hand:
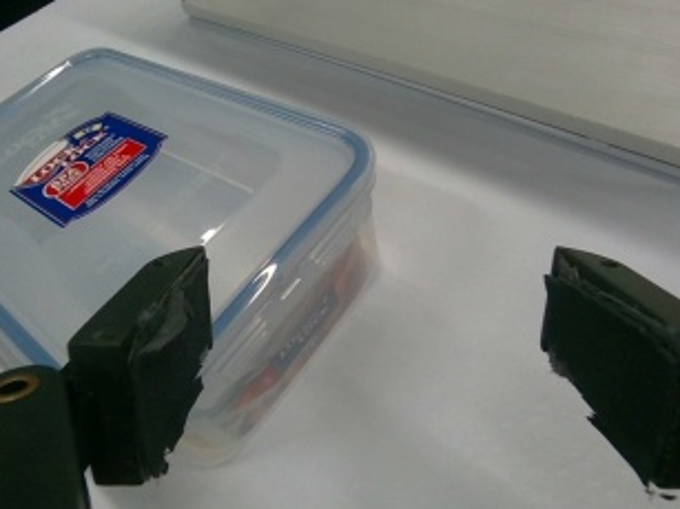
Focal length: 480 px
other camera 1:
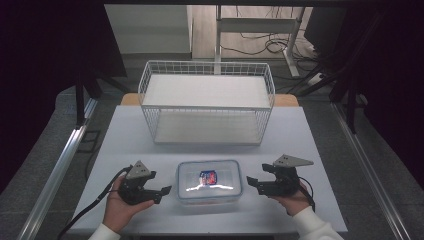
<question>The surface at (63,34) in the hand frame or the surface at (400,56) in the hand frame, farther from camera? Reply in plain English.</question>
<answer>Comparing how far the surface at (63,34) in the hand frame and the surface at (400,56) in the hand frame are from the camera, the farther is the surface at (63,34) in the hand frame.</answer>
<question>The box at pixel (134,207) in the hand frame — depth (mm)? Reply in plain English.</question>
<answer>The estimated depth of the box at pixel (134,207) in the hand frame from the camera is 162 mm.</answer>
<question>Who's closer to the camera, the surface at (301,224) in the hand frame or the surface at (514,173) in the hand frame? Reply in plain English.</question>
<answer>The surface at (301,224) in the hand frame and the surface at (514,173) in the hand frame differ in depth, and the closer of them is the surface at (301,224) in the hand frame.</answer>
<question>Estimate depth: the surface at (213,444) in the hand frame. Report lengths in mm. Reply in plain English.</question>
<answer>Along the camera's viewing axis, the surface at (213,444) in the hand frame is 186 mm out.</answer>
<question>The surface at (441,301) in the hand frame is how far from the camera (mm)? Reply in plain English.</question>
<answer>From the lens, the surface at (441,301) in the hand frame is about 203 mm away.</answer>
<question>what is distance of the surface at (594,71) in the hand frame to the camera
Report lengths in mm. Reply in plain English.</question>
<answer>The surface at (594,71) in the hand frame lies at roughly 246 mm from the camera.</answer>
